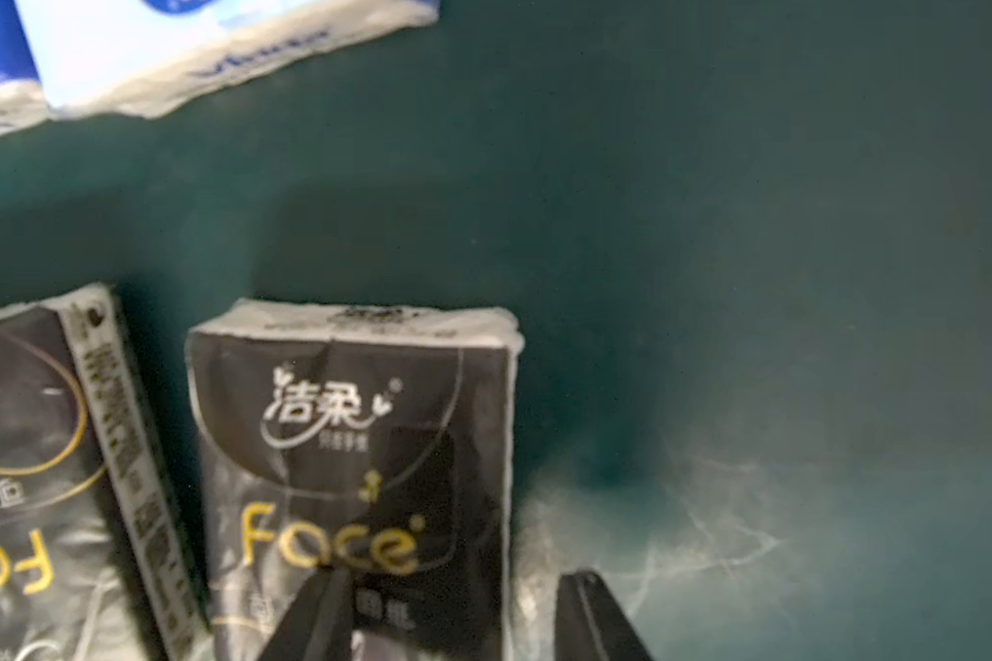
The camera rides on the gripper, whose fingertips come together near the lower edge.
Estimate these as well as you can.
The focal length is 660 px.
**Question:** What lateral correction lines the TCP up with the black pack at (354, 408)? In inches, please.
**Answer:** Around 0.4in left.

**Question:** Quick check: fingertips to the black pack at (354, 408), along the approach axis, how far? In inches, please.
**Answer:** It's 0.4in.

